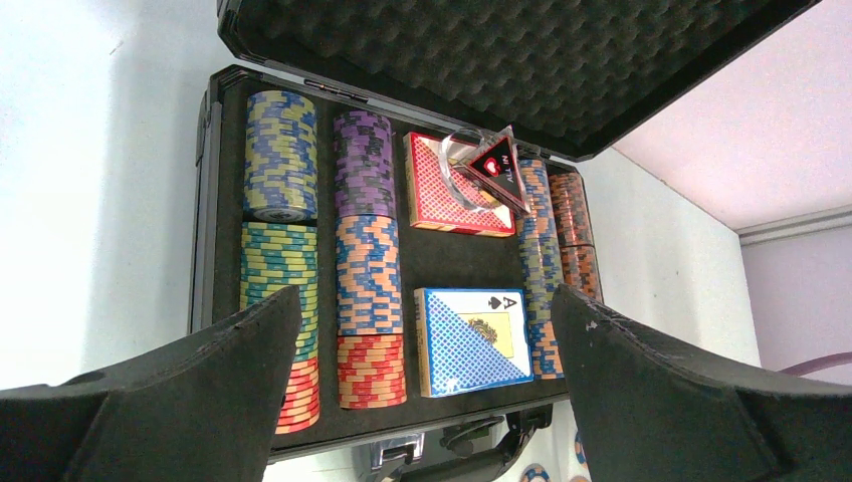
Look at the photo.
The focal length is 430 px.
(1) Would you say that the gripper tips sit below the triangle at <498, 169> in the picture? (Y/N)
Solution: Y.
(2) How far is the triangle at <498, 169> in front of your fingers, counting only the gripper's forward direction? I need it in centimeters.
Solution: That'd be 16.0 cm.
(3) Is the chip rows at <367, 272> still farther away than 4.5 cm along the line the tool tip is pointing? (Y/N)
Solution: Y
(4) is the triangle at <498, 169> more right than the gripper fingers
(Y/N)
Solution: Y
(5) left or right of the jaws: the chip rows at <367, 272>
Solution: My answer: left.
